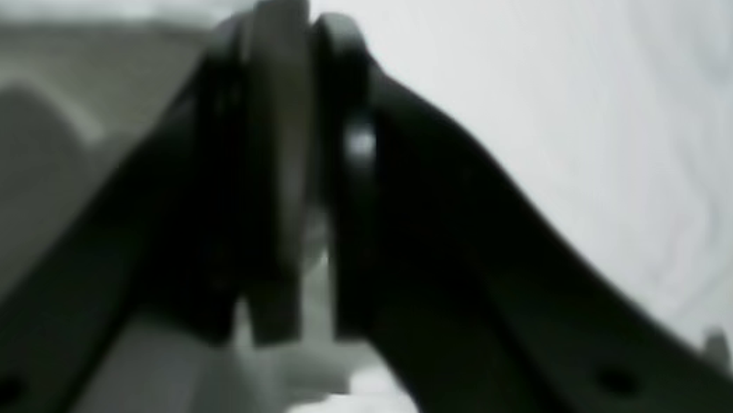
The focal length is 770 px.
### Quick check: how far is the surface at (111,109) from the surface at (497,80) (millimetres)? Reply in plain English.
The actual distance between the surface at (111,109) and the surface at (497,80) is close to 121 millimetres.

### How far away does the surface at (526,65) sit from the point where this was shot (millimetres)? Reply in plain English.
The surface at (526,65) is at a depth of 253 millimetres.

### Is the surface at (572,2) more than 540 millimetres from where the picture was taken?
no

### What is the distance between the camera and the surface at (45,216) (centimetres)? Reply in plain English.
From the lens, the surface at (45,216) is about 19.1 centimetres away.

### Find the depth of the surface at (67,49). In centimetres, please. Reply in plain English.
The estimated depth of the surface at (67,49) from the camera is 19.6 centimetres.

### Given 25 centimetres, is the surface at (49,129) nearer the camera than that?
yes

